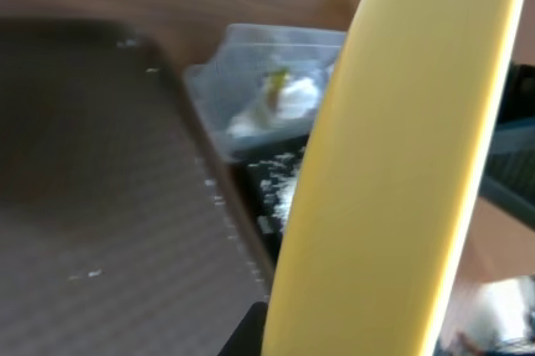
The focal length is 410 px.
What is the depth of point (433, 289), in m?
0.058
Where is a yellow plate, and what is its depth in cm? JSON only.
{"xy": [397, 148], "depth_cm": 6.2}
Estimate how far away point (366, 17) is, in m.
0.068
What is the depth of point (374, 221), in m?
0.061
